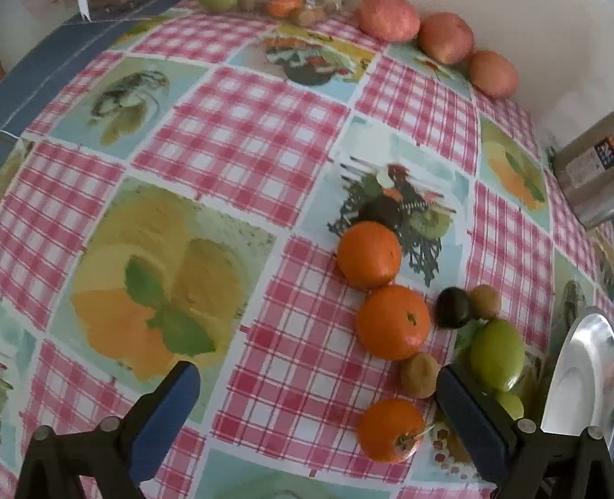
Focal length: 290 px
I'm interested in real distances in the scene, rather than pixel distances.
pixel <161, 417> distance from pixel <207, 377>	64 millimetres.
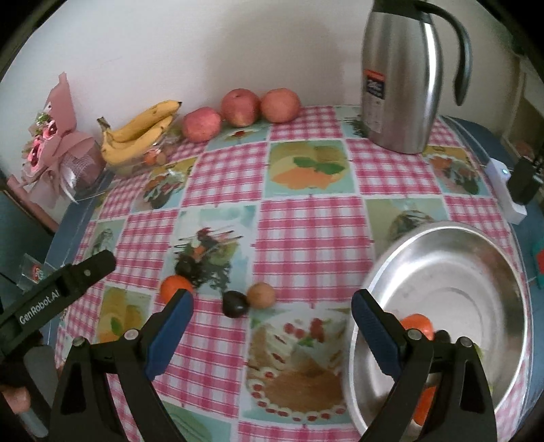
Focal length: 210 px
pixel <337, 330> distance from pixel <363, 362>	40 millimetres.
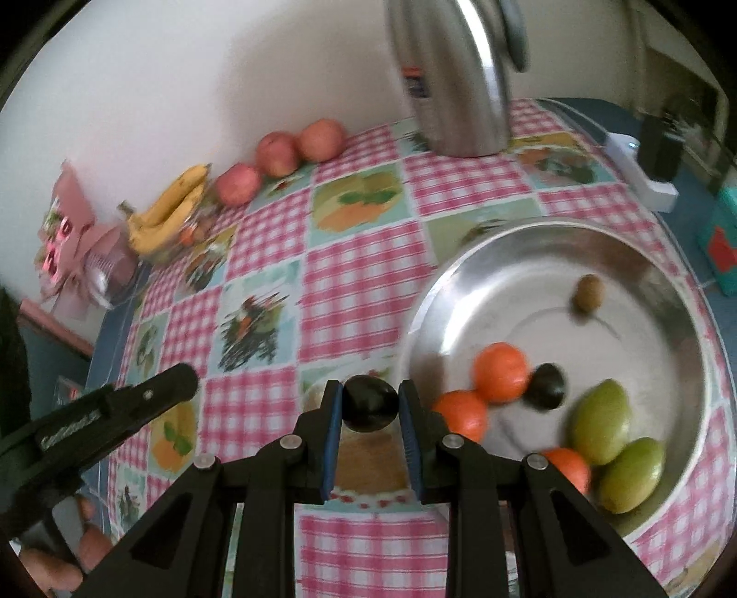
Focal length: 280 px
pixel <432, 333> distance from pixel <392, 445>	80 millimetres.
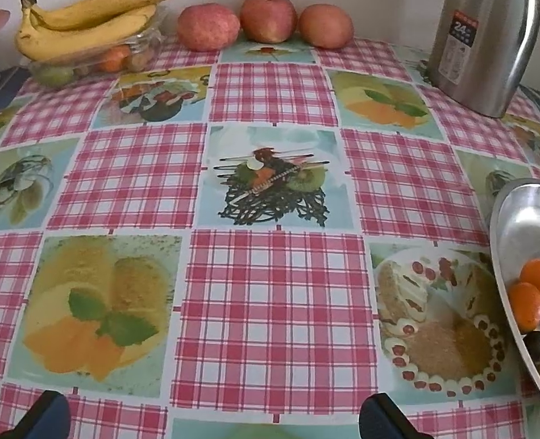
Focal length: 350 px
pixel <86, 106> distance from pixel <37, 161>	88 millimetres.
